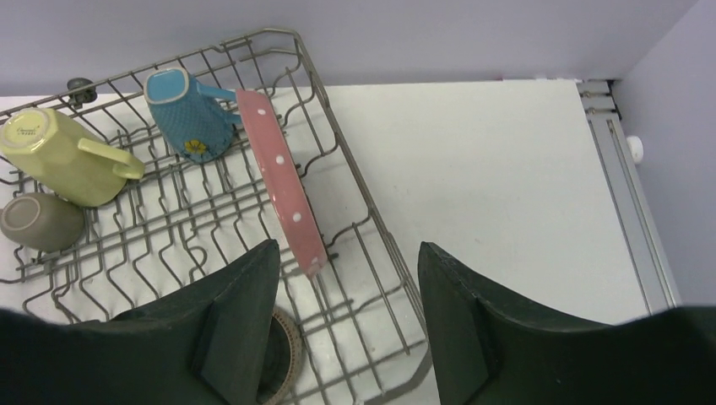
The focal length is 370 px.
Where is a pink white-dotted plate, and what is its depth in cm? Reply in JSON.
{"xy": [262, 126], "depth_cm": 28.9}
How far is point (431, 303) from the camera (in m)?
0.122
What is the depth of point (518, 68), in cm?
52.7
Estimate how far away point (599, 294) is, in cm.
41.8
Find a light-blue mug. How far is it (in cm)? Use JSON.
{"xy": [192, 120], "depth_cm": 42.2}
